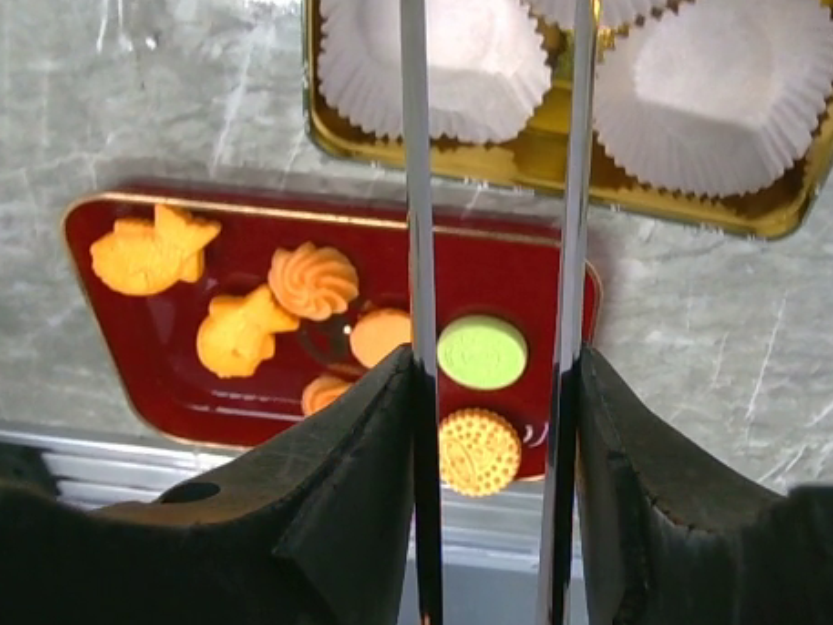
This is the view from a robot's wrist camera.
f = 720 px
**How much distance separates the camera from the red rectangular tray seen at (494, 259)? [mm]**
324 millimetres

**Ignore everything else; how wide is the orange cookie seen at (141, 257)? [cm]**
3.1 centimetres

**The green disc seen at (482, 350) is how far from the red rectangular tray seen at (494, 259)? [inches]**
2.0 inches

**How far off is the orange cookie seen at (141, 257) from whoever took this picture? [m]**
0.320 metres

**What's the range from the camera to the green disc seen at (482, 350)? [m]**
0.350 metres

